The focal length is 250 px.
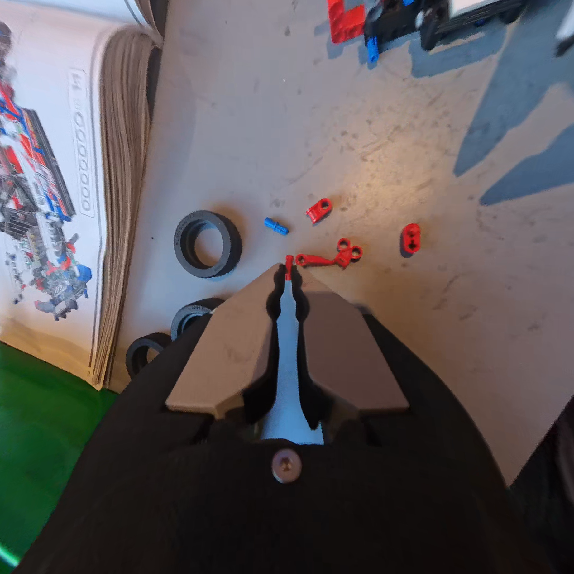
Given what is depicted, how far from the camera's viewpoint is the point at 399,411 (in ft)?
0.206

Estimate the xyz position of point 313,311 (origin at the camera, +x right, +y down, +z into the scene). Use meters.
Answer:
(0.010, 0.010, 0.096)

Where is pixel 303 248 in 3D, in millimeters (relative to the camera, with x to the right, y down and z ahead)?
(11, -24, 157)

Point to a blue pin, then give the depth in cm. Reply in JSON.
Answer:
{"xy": [275, 226], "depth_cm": 15.5}

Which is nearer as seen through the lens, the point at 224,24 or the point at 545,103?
the point at 545,103

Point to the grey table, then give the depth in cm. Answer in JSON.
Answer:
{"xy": [395, 127], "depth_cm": 13.6}

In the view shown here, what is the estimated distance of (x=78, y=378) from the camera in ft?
0.710

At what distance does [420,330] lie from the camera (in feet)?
0.472

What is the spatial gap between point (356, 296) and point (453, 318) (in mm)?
54

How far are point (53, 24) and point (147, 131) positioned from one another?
0.065 meters

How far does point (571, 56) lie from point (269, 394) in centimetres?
19.4

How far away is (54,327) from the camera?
0.681 ft

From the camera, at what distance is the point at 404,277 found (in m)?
0.143

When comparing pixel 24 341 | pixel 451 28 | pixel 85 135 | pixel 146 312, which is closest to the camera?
pixel 451 28

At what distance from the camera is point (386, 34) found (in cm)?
12.7

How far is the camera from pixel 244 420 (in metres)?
0.070

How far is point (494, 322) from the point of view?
133 millimetres

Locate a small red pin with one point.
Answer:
(288, 266)

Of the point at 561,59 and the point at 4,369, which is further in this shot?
the point at 4,369

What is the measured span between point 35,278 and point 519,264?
328 mm
